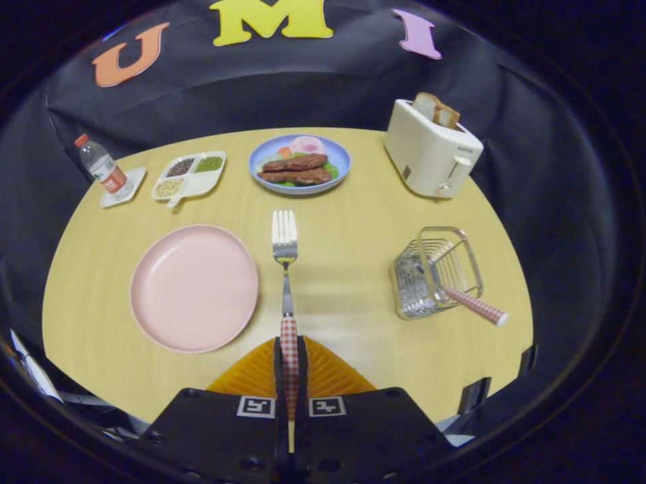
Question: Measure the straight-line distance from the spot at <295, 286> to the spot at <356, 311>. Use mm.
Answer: 92

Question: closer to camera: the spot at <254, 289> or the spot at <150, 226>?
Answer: spot at <254, 289>

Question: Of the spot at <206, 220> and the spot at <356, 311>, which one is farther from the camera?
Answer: spot at <206, 220>

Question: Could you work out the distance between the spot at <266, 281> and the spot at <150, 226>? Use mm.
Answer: 277

